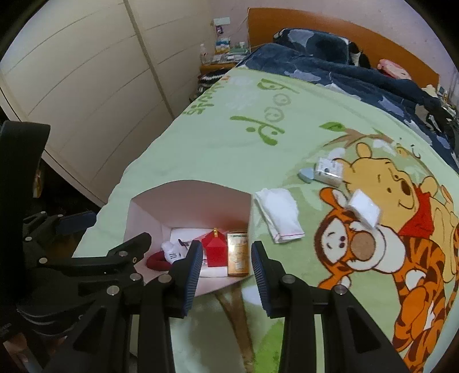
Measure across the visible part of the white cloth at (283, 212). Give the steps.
Physical size ≈ 7.4 cm
Edges: (265, 221), (297, 206)
Apparent size = √((297 - 265)² + (221 - 206)²) = 35 px
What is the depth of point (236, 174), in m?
0.452
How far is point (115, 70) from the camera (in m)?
0.681
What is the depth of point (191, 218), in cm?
35.8
